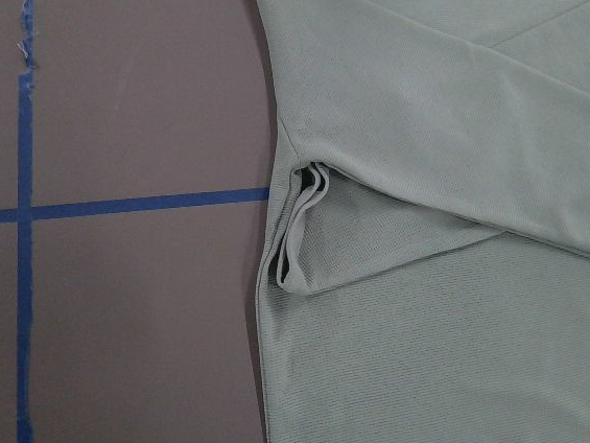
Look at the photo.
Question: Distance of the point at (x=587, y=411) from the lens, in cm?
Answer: 35.2 centimetres

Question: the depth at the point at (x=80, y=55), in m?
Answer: 0.381 metres

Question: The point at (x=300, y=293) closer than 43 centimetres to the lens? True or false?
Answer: true

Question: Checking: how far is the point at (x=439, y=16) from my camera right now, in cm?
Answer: 44.3 centimetres

